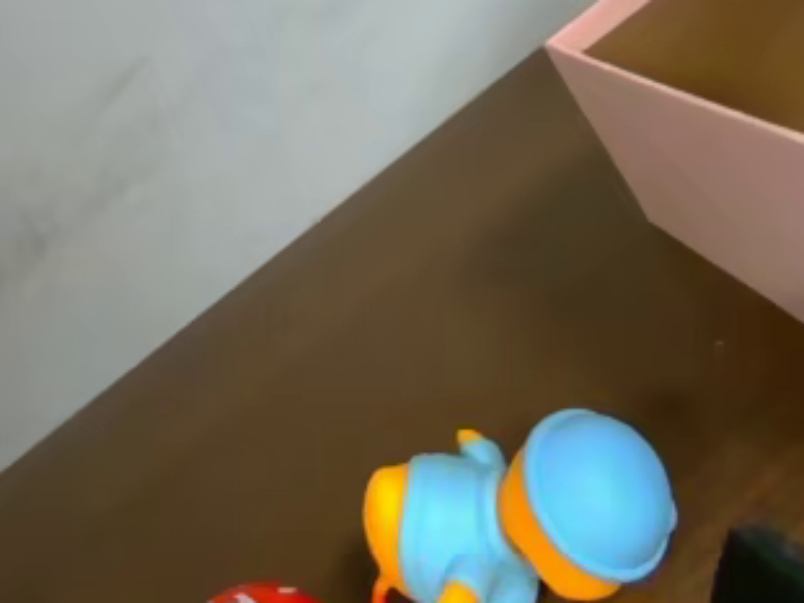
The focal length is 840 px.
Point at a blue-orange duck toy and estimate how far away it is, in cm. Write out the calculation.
Pixel: (484, 529)
Edges: (372, 548), (668, 485)
Size in pixels = sqrt((668 - 372)^2 + (548 - 485)^2) = 303 px
Real size: about 10.1 cm
Depth = focal length * real size / size in pixels = 840 * 10.1 / 303 = 28.0 cm
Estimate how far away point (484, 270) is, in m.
0.450
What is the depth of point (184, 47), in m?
0.574
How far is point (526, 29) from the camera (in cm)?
60.7
